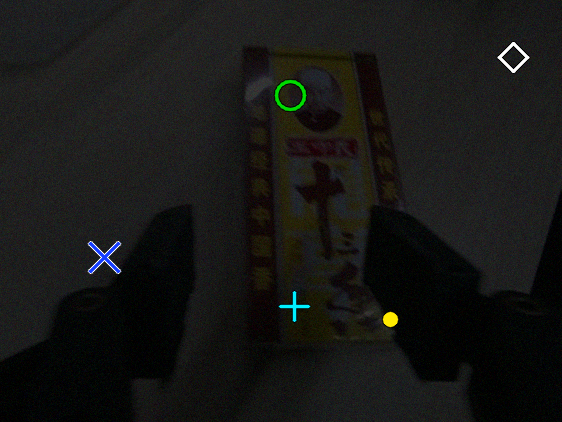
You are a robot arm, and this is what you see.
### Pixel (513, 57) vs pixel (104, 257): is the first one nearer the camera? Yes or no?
no

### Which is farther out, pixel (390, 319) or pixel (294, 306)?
pixel (294, 306)

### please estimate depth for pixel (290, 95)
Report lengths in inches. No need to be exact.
6 in

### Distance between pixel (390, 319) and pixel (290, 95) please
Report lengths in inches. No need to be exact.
4 in

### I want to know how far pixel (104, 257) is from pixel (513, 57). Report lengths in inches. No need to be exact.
9 in

